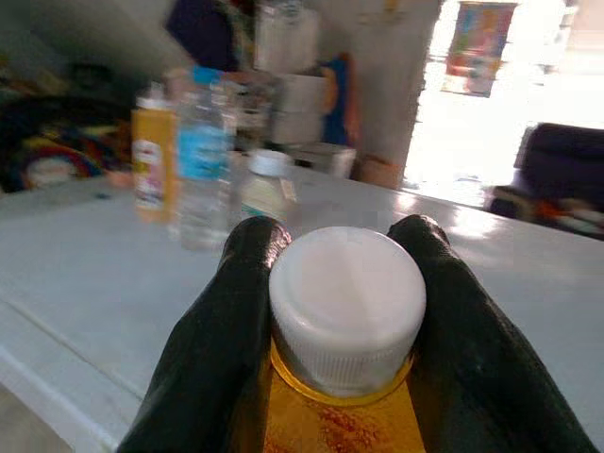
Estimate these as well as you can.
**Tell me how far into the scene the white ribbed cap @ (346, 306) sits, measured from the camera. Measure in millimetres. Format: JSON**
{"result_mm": 62}

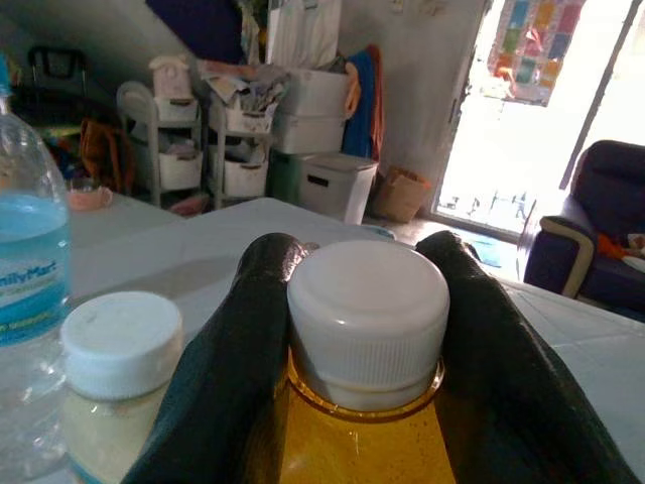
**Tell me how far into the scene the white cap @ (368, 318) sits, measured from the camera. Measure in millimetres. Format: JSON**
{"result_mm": 61}

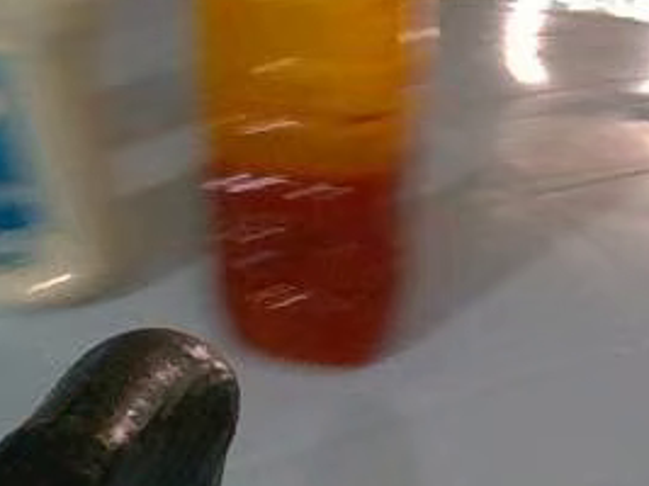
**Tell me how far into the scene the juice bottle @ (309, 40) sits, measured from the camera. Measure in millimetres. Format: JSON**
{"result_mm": 243}

